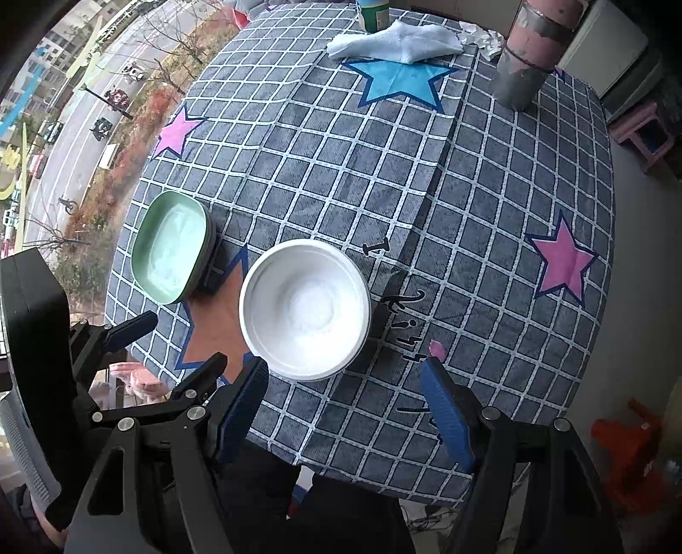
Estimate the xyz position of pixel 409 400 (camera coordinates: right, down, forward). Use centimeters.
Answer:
(7.3, 12.1, 25.8)

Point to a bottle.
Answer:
[374,12]

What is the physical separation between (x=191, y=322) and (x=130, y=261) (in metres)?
0.166

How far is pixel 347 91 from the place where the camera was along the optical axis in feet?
0.908

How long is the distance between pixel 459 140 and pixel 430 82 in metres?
0.104

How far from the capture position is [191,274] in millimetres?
262

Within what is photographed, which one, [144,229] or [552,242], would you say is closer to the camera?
[552,242]

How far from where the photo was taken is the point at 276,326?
0.814 feet

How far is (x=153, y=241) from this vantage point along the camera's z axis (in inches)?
12.06

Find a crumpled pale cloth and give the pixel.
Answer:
(396, 38)

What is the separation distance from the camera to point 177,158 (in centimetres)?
30.9

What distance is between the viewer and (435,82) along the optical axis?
10.25 inches

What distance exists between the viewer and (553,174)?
23.5 centimetres

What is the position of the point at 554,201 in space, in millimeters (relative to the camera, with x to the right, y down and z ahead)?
(268, -108, 236)

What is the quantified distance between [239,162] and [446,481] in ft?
1.596

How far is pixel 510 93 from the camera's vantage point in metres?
0.220

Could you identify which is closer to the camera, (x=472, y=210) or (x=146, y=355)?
(x=472, y=210)

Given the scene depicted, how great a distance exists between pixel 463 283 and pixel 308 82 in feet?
1.091
